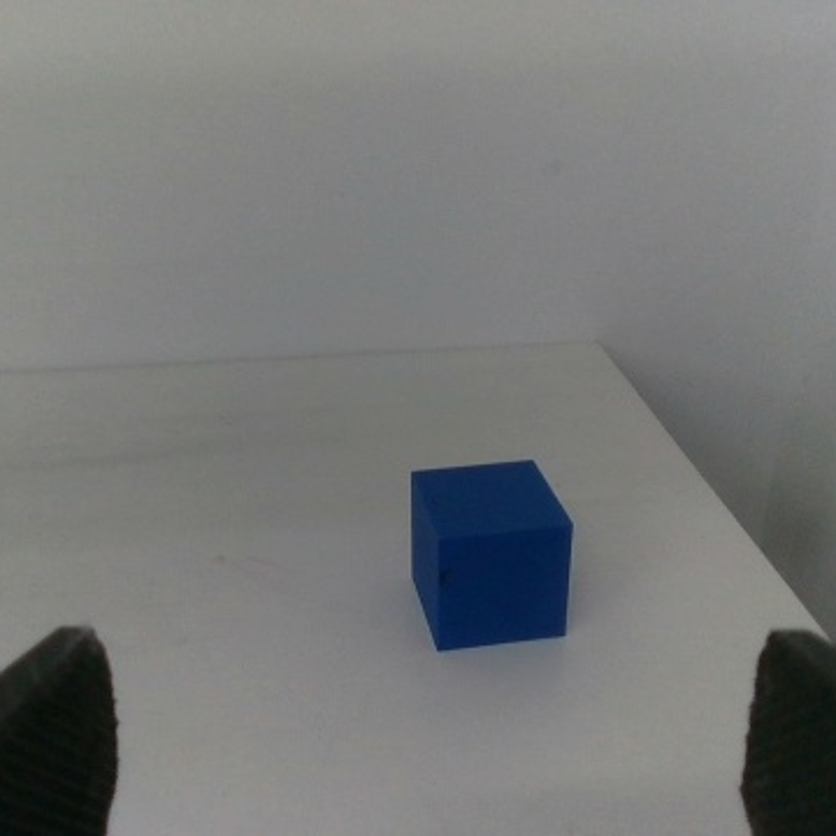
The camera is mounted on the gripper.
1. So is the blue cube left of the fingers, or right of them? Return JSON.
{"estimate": "right"}
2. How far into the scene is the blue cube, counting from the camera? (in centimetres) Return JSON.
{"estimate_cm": 38.4}
